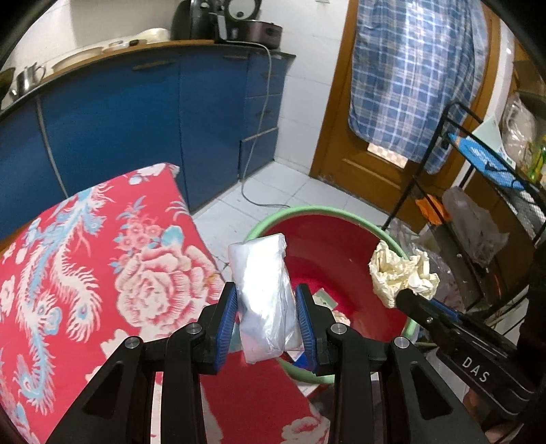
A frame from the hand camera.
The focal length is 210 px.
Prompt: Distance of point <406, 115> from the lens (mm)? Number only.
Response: 806

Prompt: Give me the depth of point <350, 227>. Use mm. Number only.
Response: 321

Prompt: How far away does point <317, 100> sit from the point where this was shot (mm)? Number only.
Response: 1053

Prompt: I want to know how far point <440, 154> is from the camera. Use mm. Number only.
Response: 786

